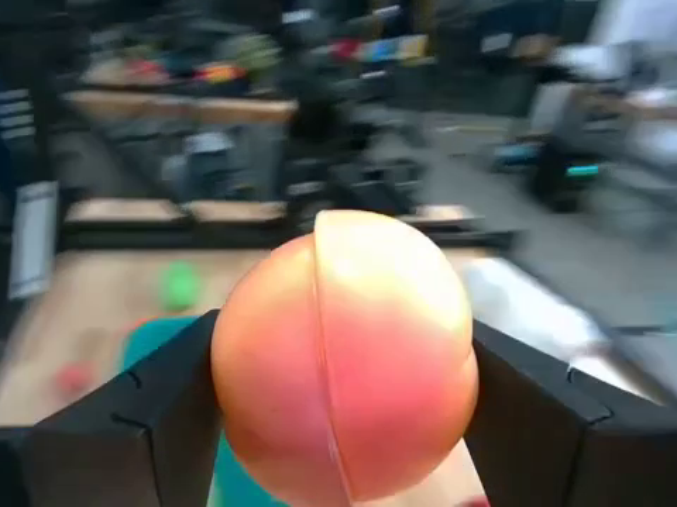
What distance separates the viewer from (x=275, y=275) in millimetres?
82

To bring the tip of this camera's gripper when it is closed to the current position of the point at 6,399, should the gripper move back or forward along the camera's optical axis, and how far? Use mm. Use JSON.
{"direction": "forward", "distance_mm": 304}

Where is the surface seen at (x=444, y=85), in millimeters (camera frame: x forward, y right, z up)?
(4883, 1103, 1761)

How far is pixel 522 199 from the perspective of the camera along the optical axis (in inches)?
149.17

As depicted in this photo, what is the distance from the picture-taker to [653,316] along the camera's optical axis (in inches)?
99.01

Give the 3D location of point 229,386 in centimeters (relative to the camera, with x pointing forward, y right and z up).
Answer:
(7.8, -1.9, -2.3)

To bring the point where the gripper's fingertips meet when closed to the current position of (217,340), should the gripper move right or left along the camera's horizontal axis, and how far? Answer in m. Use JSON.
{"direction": "left", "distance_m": 0.024}

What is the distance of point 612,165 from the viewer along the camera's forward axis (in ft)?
11.320

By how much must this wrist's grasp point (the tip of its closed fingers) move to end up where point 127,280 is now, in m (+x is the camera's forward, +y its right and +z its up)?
(0.504, -0.293, -0.019)

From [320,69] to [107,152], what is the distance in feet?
1.022

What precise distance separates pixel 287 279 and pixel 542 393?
4.4cm

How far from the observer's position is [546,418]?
71 mm

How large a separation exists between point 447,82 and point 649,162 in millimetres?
2210

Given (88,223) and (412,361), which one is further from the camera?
(88,223)

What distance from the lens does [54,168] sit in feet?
1.935

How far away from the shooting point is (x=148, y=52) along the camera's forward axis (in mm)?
2060

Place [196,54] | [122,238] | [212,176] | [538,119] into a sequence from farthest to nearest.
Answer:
1. [538,119]
2. [212,176]
3. [196,54]
4. [122,238]

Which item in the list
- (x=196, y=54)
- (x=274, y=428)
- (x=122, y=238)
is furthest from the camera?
(x=196, y=54)

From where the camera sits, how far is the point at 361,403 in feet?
0.245

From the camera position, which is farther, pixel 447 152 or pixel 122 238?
pixel 447 152

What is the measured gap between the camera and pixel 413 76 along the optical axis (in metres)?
4.753

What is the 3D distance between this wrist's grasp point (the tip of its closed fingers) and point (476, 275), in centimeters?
56.8

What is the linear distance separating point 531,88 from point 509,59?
1.288 feet

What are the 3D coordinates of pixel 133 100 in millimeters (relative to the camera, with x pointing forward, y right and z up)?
(1542, -714, 532)

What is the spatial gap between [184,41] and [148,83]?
534mm

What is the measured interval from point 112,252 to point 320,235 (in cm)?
67.3

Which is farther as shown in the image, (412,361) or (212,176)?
(212,176)
